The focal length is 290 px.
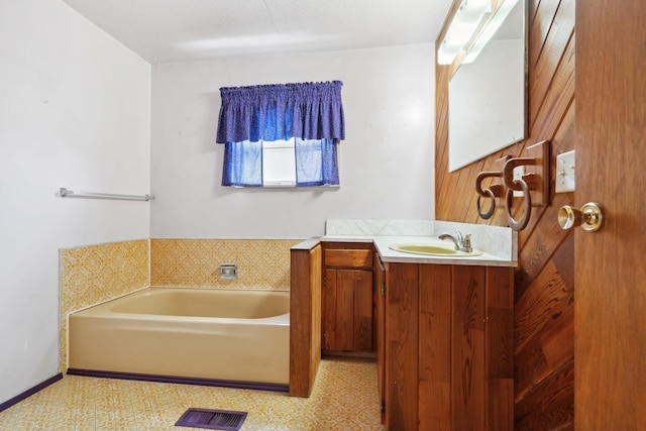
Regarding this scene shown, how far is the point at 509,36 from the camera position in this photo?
1256 mm

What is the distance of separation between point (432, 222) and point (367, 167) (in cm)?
70

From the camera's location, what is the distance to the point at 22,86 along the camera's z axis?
1647 mm

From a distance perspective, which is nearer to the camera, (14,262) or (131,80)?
(14,262)

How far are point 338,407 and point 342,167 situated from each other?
172 centimetres

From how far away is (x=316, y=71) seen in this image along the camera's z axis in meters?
2.50

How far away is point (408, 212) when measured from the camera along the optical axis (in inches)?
96.1

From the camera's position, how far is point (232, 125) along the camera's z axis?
98.7 inches

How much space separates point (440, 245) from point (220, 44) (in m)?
2.29

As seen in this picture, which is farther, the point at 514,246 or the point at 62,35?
the point at 62,35

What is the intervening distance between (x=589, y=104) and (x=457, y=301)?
0.85 meters

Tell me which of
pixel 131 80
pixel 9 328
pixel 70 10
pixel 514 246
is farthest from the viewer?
pixel 131 80

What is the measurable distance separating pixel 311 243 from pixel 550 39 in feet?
4.94

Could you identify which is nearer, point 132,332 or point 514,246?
point 514,246

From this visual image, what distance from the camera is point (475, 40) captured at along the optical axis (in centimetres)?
159

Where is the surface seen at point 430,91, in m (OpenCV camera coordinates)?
(0.89, -1.03, 2.41)

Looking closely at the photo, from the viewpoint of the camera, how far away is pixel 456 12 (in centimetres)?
169

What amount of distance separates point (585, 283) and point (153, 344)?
212cm

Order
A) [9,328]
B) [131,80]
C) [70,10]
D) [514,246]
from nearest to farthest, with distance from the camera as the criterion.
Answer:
[514,246], [9,328], [70,10], [131,80]

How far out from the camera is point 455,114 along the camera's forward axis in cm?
191

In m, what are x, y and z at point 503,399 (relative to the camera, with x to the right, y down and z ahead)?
(0.72, 0.73, 1.16)

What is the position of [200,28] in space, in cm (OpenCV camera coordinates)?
(-91, -139, 217)

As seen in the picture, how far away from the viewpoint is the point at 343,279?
2.10 metres
